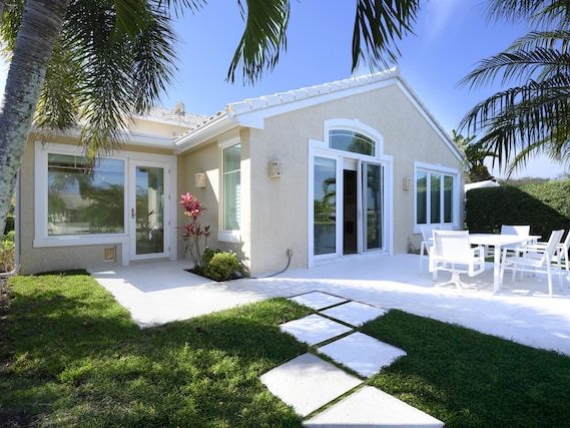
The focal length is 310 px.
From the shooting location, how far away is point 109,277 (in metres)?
8.05

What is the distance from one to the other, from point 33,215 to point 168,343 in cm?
712

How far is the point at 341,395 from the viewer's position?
2901mm

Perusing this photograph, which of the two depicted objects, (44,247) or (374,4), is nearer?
(374,4)

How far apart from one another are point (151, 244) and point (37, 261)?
291 centimetres

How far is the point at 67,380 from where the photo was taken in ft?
10.5

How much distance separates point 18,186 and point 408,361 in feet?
32.7

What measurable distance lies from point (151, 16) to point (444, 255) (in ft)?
25.6

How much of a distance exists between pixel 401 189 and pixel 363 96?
3.74 m

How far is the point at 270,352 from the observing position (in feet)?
12.1

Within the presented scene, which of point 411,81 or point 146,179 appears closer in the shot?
point 146,179

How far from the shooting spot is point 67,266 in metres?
9.00

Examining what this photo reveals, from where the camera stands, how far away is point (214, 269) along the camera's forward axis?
7591mm

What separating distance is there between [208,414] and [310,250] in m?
6.30

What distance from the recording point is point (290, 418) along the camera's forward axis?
258cm

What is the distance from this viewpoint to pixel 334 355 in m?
3.64

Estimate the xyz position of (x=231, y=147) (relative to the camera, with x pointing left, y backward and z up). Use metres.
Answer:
(1.46, -8.65, 1.85)

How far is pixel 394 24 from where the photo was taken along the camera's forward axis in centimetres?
321

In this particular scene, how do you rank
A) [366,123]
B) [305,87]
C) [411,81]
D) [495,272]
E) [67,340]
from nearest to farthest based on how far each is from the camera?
[67,340], [495,272], [305,87], [366,123], [411,81]

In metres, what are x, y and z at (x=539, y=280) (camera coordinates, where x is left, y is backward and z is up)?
(-6.24, -7.24, -1.62)

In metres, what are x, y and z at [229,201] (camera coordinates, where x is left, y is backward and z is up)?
(1.55, -8.82, 0.34)

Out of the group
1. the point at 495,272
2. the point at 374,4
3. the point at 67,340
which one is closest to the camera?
the point at 374,4

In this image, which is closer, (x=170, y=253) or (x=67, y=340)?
(x=67, y=340)
